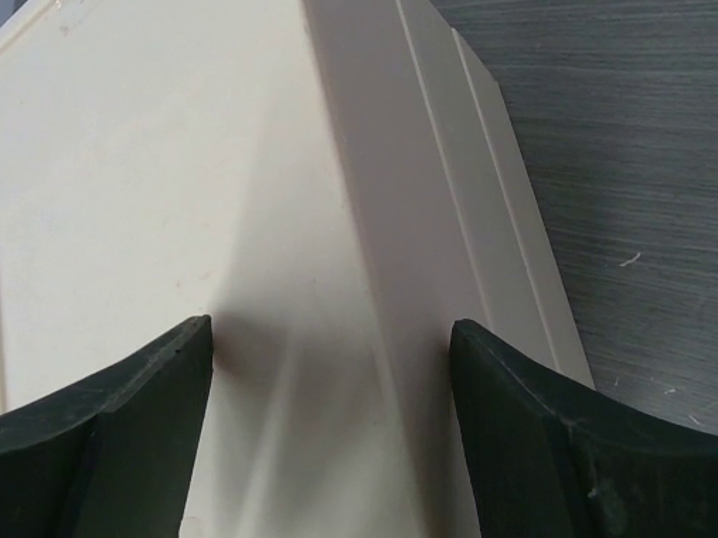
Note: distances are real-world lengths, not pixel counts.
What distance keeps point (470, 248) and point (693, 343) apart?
0.587 ft

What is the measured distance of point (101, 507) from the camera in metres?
0.079

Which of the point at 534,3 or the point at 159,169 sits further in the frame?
the point at 534,3

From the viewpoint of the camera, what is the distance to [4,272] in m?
0.206

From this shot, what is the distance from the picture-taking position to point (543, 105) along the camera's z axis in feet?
1.135

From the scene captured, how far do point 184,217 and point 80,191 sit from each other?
0.054m

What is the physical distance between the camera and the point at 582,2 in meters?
0.338

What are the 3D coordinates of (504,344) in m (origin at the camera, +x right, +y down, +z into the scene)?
(0.031, 0.016, 0.120)

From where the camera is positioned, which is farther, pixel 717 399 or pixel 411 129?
pixel 717 399

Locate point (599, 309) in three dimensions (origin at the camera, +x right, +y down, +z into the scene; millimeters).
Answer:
(137, 23, 321)

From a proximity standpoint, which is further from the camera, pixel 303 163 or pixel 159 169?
pixel 159 169

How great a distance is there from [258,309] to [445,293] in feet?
0.174

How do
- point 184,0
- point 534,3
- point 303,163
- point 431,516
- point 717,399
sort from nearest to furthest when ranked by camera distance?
1. point 431,516
2. point 303,163
3. point 184,0
4. point 717,399
5. point 534,3

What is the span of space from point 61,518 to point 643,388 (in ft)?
1.012

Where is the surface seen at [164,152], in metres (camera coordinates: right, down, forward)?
(-0.058, -0.035, 0.163)

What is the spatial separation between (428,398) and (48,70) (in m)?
0.182

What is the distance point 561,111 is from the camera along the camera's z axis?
340 millimetres

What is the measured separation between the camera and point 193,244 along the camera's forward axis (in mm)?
154

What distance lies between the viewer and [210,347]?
148 mm

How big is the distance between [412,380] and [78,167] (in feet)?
0.451

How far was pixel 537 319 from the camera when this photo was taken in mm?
248

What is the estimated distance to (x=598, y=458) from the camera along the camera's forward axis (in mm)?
66

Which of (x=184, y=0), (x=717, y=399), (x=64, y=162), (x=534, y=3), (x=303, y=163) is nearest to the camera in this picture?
(x=303, y=163)
